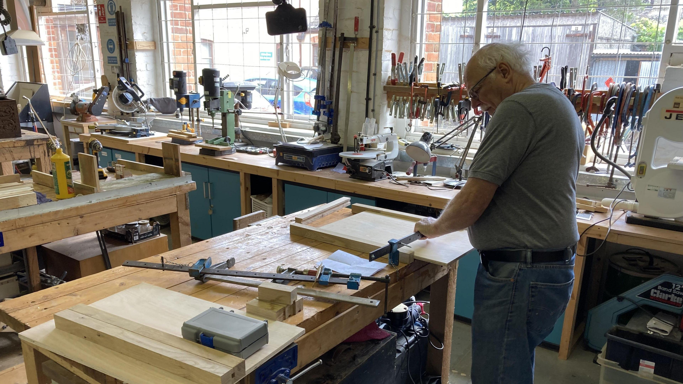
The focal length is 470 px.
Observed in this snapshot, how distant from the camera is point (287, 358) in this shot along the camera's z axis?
3.72ft

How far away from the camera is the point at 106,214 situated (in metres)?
2.18

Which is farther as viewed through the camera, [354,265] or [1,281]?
[1,281]

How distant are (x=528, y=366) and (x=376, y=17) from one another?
2.55 m

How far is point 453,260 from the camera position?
1609 mm

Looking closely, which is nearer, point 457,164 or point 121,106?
point 457,164

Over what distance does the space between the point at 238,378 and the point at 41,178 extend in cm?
194

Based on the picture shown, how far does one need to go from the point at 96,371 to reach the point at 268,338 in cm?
40

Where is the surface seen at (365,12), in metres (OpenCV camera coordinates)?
(0.17, -1.28, 3.39)

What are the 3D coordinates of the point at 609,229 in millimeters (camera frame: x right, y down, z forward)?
(1264, 179, 2238)

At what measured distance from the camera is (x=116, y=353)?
1077mm

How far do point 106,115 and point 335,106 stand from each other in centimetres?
326

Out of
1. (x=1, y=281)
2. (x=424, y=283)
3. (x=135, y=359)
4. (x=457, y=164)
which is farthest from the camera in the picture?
(x=457, y=164)

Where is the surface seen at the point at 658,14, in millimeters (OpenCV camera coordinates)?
(1833, -1029, 2740)

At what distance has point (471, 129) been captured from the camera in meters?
3.41

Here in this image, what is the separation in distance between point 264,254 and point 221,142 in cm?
238

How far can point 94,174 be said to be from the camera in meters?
2.19

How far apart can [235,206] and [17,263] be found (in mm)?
1484

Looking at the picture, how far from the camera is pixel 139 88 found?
13.8 feet

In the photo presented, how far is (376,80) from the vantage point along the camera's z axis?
11.3 feet

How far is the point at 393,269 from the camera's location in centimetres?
156

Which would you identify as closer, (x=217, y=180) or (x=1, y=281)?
(x=1, y=281)

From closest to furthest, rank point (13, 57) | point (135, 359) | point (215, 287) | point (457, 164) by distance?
1. point (135, 359)
2. point (215, 287)
3. point (457, 164)
4. point (13, 57)
